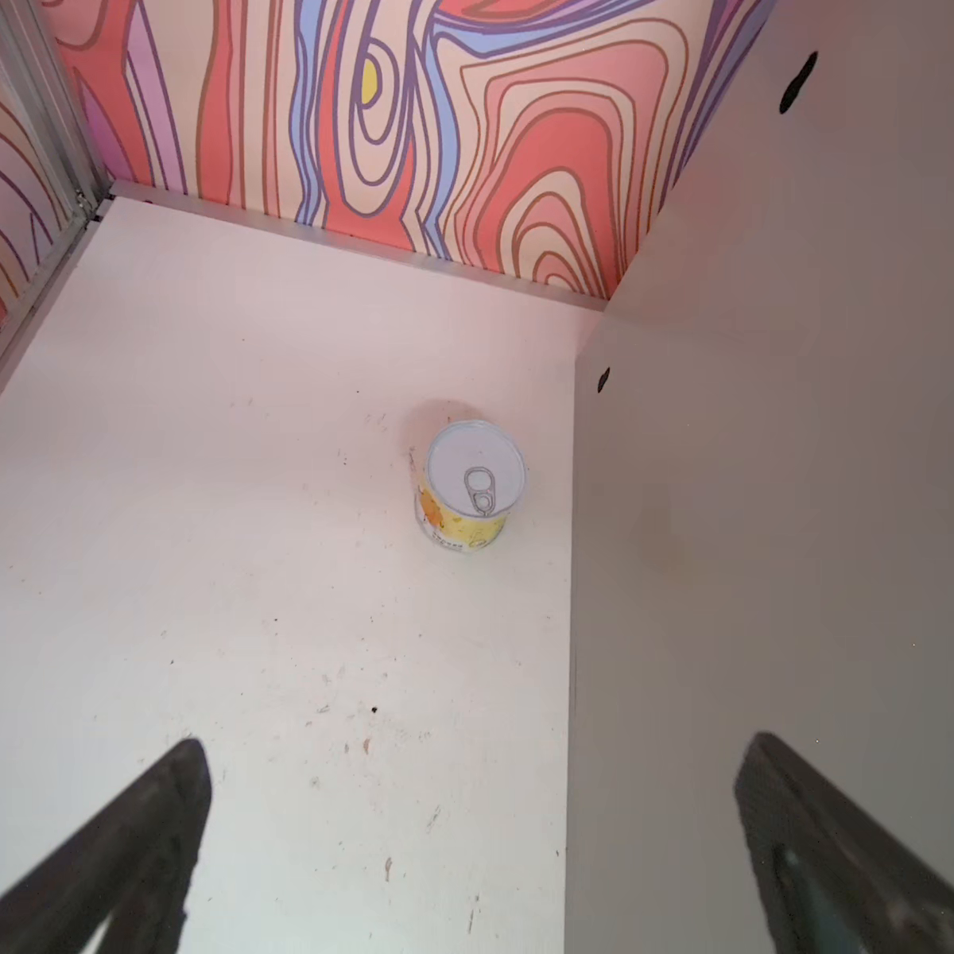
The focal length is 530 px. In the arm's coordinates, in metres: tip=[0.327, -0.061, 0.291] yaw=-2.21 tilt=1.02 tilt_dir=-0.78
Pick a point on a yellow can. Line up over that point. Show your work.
Yellow can: at (472, 485)
Going straight down, the gripper lands at: (360, 800)
Gap right in the image ~ 0.057 m
Gap up in the image ~ 0.178 m
Image right, in the arm's axes = (cos(yaw), sin(yaw)) = (cos(-2.21), sin(-2.21)) = (-0.597, -0.803)
Image up, in the arm's axes = (-sin(yaw), cos(yaw)) = (0.803, -0.597)
Move = gap right * image right + gap up * image up = 0.057 * (-0.597, -0.803) + 0.178 * (0.803, -0.597) = (0.109, -0.152) m
Target = tip + move = (0.327, -0.061) + (0.109, -0.152) = (0.436, -0.213) m
Length of the move = sqrt(0.109**2 + (-0.152)**2) = 0.187 m
Lined up already (within 0.02 m)? 0.187 >= 0.02, so no
